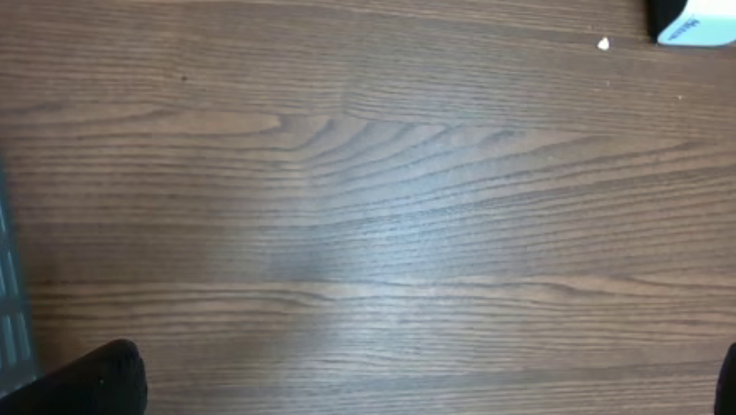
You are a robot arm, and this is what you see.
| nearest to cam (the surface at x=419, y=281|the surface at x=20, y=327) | The surface at x=20, y=327. |
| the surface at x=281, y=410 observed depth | 39.6 centimetres. |
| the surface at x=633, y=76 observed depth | 46.0 centimetres. |
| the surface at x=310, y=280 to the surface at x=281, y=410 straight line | 9.2 centimetres. |
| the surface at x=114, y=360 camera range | 9.2 centimetres. |
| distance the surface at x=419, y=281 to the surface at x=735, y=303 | 28.9 centimetres. |
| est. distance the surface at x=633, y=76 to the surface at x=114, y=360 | 48.3 centimetres. |
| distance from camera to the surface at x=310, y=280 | 40.6 centimetres. |
